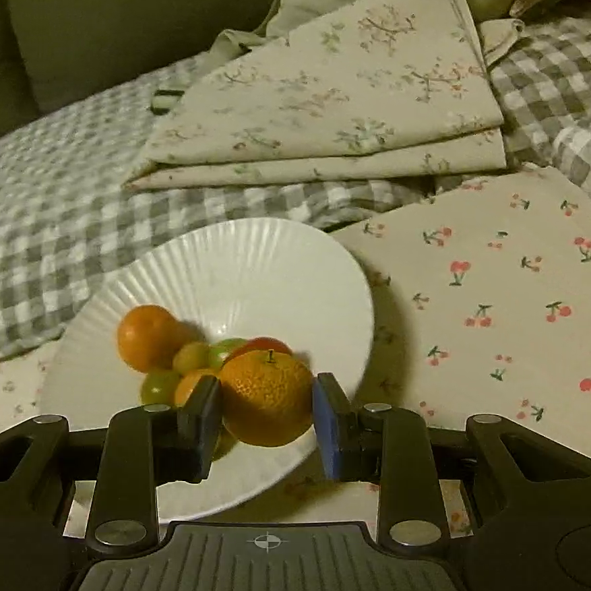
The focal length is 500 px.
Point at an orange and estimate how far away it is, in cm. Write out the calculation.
Pixel: (266, 384)
Endpoints: (264, 350), (264, 445)
Apparent size = 445 - 350 = 95 px
Physical size ≈ 2.7 cm
Depth = focal length * physical size / apparent size = 500 * 2.7 / 95 = 14.2 cm
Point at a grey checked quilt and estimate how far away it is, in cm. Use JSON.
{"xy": [26, 226], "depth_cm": 43.1}
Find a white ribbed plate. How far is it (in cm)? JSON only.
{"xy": [243, 277], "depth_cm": 33.1}
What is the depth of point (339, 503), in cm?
21.9
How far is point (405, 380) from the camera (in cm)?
25.4
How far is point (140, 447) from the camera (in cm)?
8.0
